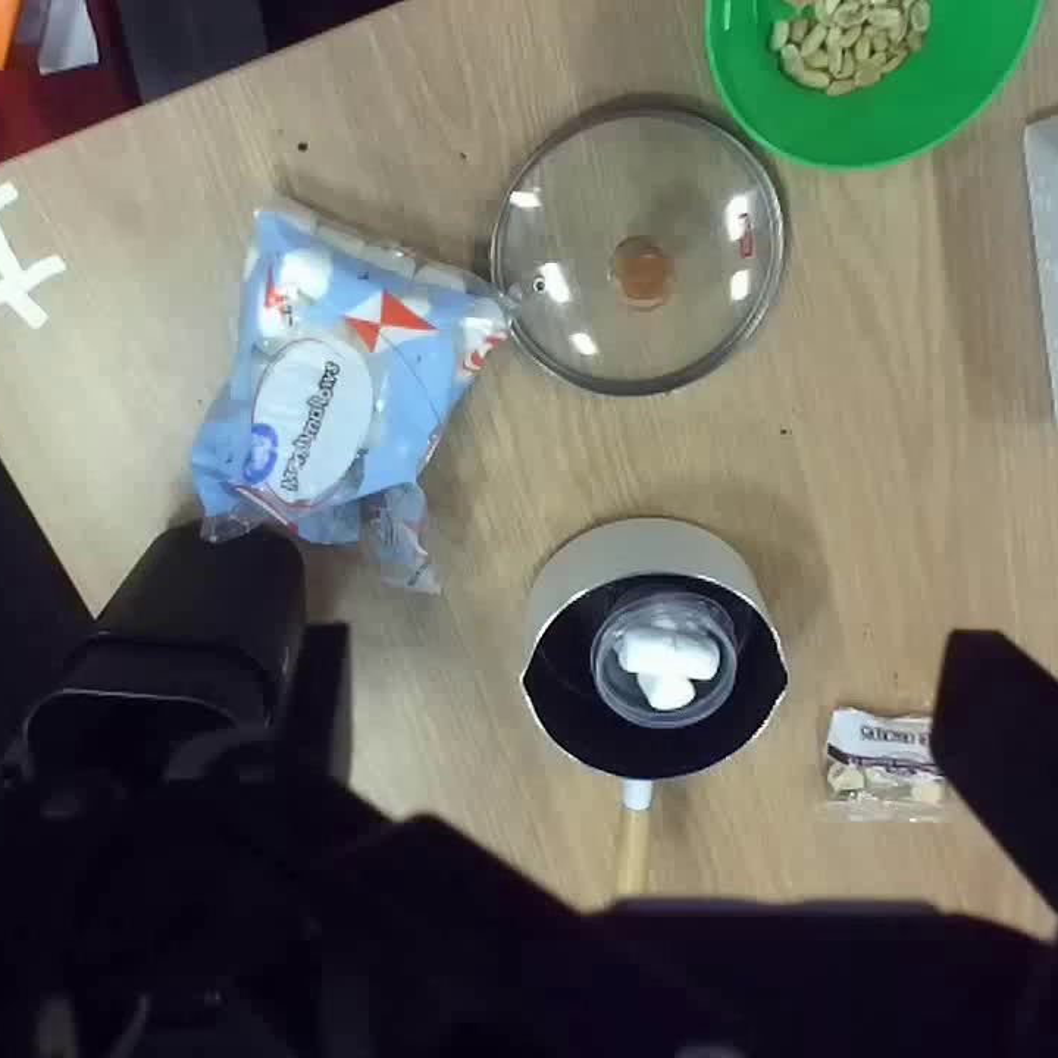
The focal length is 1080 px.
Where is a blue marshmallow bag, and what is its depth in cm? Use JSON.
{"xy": [375, 325], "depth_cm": 61.9}
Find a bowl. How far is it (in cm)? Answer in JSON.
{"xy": [858, 130], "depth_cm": 55.8}
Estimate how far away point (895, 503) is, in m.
0.720
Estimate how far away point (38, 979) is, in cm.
8.4
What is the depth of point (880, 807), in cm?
84.1
